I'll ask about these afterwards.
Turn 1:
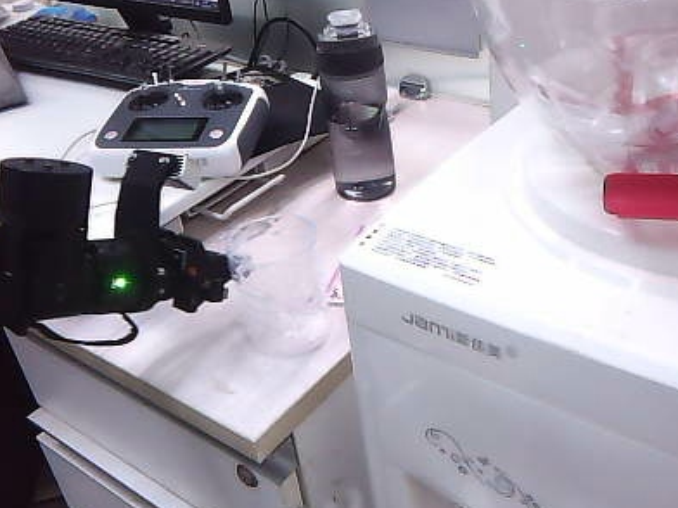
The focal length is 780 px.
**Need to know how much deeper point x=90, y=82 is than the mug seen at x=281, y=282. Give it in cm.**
about 47.0 centimetres

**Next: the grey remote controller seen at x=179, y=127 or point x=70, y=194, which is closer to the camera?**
point x=70, y=194

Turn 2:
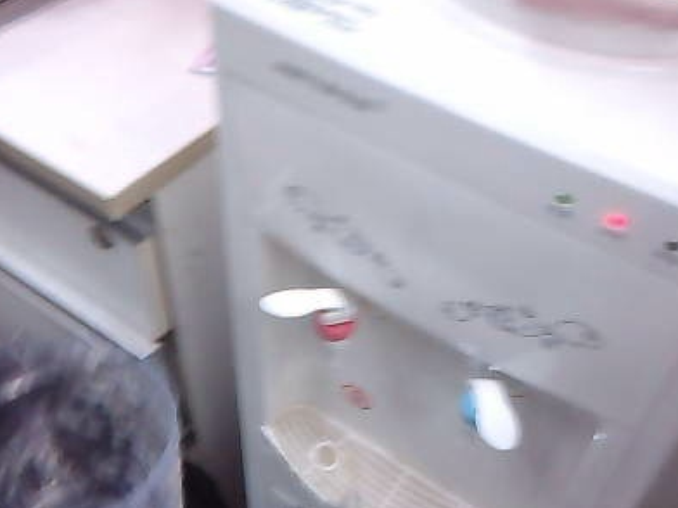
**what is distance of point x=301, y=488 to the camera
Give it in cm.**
about 63.9 centimetres

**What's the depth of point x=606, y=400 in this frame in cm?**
about 39.3 centimetres

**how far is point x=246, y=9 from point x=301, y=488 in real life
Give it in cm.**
about 39.8 centimetres

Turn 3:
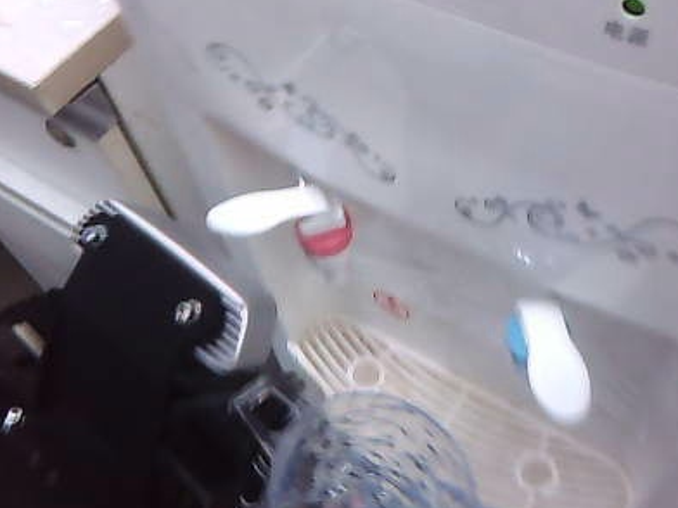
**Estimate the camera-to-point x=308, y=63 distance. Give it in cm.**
about 25.8 centimetres

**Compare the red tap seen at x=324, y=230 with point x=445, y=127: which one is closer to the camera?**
point x=445, y=127

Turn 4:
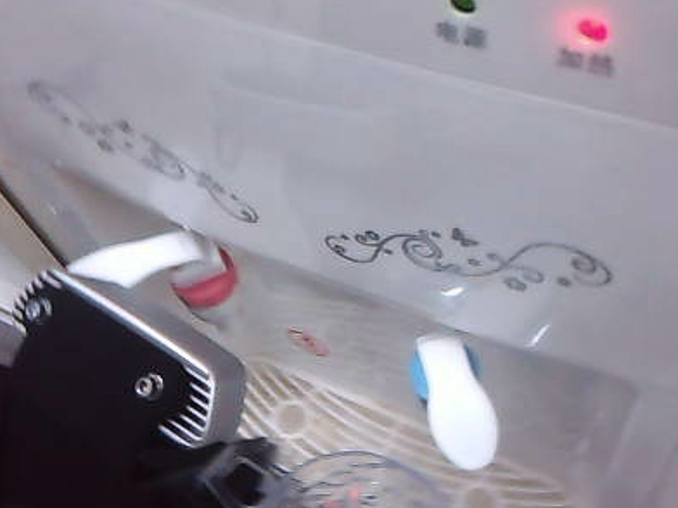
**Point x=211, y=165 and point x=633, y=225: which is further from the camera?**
point x=211, y=165

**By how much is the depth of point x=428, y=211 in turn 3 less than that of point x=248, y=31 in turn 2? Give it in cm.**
10.8 centimetres

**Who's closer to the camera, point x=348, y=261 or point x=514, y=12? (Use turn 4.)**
point x=514, y=12

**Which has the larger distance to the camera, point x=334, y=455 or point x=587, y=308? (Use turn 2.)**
point x=334, y=455

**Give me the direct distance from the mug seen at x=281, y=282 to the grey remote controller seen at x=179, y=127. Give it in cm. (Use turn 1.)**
about 28.2 centimetres

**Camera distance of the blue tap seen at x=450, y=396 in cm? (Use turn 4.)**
about 24.7 centimetres

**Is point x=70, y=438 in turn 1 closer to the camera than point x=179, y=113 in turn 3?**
no

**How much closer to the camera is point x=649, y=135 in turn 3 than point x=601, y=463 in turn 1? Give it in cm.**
18.1 centimetres

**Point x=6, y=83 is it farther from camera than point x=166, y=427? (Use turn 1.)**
yes

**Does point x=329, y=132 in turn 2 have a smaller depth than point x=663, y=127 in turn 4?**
no

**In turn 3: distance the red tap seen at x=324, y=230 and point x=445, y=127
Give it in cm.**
about 11.2 centimetres

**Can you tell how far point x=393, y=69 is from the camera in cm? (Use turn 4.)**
about 16.4 centimetres

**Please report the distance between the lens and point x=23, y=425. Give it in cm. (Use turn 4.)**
about 23.2 centimetres

